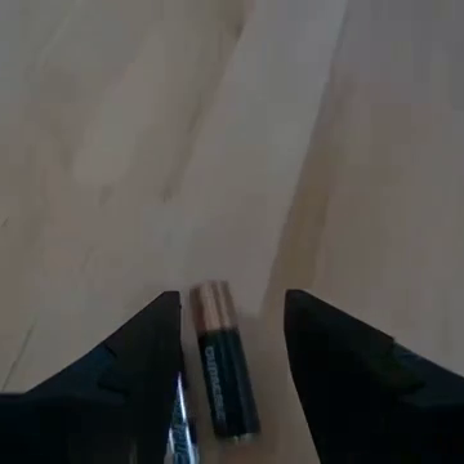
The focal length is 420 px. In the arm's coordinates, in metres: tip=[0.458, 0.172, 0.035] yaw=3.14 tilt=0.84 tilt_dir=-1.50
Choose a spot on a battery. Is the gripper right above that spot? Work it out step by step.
Battery: pixel (233, 414)
Going straight down, the gripper lands at: (228, 331)
Error right in the image ≈ 0.001 m
Error up in the image ≈ -0.025 m
Image right, in the arm's axes = (cos(yaw), sin(yaw)) = (cos(3.14), sin(3.14)) = (-1.000, 0.002)
Image up, in the arm's axes = (-sin(yaw), cos(yaw)) = (-0.002, -1.000)
Move = error right × image right + error up × image up = 0.001 × (-1.000, 0.002) + (-0.025) × (-0.002, -1.000) = (-0.001, 0.025) m
Target = tip + move = (0.458, 0.172) + (-0.001, 0.025) = (0.457, 0.197) m
Length of the move = √((-0.001)² + 0.025²) = 0.025 m
Lined up (within 0.02 m)? 0.025 ≥ 0.02, so no
